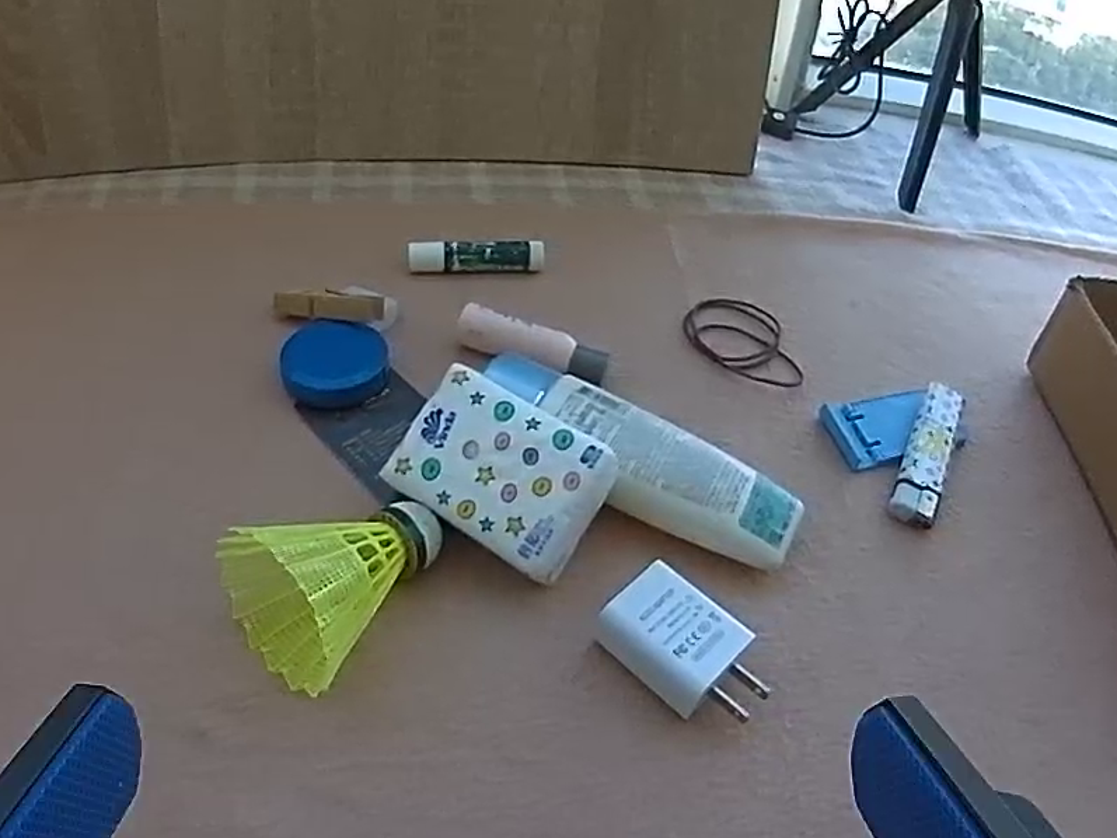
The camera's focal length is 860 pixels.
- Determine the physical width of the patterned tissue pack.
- approx. 5 cm
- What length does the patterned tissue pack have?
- approx. 8 cm
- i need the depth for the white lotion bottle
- approx. 33 cm
